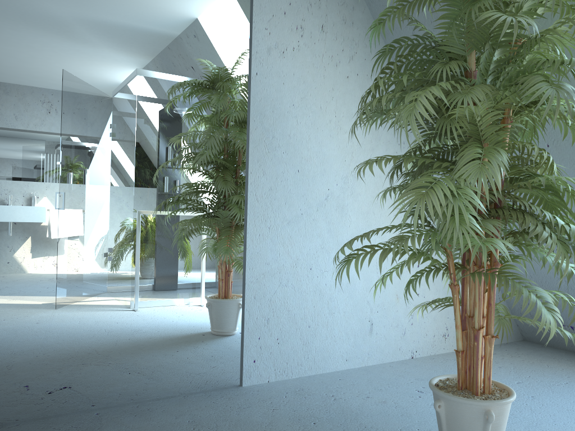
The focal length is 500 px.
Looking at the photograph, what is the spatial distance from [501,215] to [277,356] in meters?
1.39

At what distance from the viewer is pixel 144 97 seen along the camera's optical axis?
2195mm

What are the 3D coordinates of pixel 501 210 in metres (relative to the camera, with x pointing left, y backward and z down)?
(-0.70, -1.62, -0.02)

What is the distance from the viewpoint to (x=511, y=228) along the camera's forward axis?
6.36ft

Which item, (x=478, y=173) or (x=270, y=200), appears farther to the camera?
(x=270, y=200)

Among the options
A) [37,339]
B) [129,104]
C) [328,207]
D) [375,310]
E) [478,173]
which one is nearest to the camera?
[478,173]

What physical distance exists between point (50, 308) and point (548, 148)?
7.99 feet

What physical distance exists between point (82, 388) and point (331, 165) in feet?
5.26

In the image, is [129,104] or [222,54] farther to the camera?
[222,54]

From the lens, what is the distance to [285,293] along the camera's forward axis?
8.39 ft

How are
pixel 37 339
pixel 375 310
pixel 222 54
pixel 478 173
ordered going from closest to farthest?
1. pixel 478 173
2. pixel 37 339
3. pixel 222 54
4. pixel 375 310

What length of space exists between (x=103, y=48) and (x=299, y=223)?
1227 mm

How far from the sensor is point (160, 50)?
2228mm

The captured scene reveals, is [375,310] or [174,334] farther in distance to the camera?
[375,310]

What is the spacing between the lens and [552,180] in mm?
1596

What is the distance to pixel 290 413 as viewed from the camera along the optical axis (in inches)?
83.5

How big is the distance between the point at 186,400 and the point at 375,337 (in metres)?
1.16

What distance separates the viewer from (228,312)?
2.41m

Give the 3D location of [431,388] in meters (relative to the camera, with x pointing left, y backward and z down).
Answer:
(-0.50, -1.73, 0.60)

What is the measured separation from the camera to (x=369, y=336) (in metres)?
2.85

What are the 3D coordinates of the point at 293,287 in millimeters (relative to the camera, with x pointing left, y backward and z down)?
(-34, -2584, 374)

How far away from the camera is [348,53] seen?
275cm

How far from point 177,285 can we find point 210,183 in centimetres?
50
